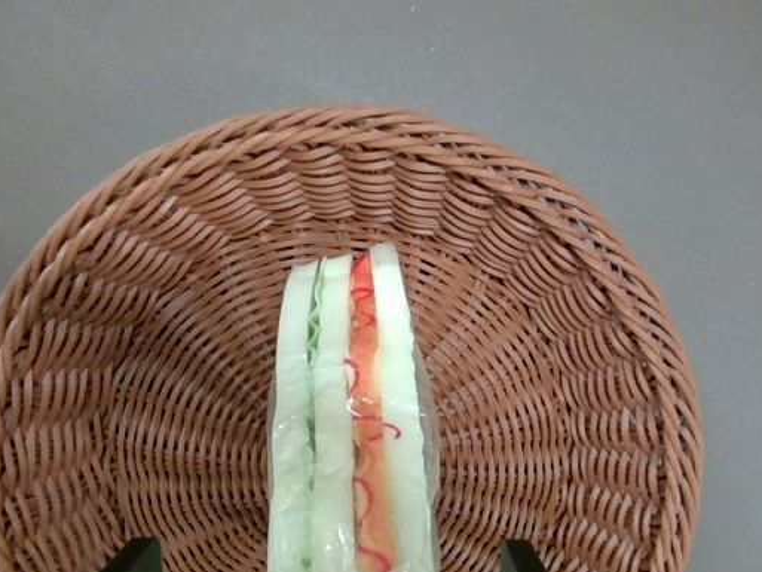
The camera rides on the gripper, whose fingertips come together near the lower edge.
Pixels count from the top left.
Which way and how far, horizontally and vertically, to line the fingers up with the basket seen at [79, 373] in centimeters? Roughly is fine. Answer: 12 cm left, 3 cm up
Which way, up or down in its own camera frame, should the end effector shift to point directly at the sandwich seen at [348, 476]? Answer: up
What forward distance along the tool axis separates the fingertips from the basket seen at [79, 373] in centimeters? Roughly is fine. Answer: roughly 9 cm
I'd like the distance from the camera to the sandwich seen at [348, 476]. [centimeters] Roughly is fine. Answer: roughly 17 cm
